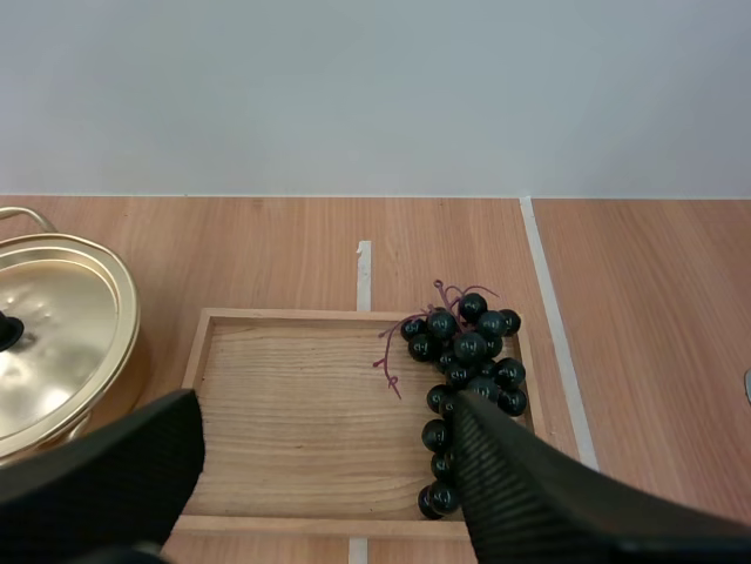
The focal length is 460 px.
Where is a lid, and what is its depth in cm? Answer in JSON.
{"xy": [68, 300], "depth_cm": 31.4}
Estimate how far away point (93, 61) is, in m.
0.347
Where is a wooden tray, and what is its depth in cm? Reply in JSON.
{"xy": [317, 451], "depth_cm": 32.0}
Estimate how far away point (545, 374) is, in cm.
36.1
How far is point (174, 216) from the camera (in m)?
0.454
